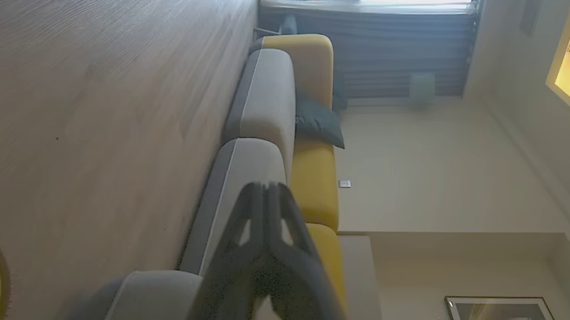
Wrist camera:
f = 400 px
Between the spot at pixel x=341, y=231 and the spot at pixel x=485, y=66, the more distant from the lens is the spot at pixel x=485, y=66.
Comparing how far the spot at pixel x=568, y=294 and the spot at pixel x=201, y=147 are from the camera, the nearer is the spot at pixel x=201, y=147.
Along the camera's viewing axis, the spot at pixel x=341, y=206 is 2.94 meters out.
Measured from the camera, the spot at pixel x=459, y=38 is 3.96 meters away.
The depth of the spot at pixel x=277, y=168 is 1.83 meters.
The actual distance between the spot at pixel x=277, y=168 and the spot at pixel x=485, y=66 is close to 3.32 meters.
